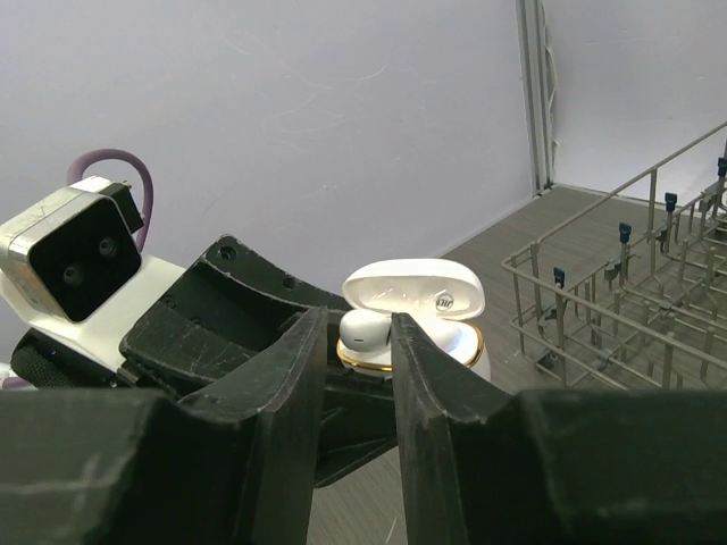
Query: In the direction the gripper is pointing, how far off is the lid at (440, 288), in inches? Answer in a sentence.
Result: Depth-wise, along the approach, the lid at (440, 288) lies in front of the fingers by 0.3 in.
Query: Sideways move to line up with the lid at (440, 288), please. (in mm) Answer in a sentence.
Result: To be in line with the lid at (440, 288), the fingertips should slide 28 mm to the right.
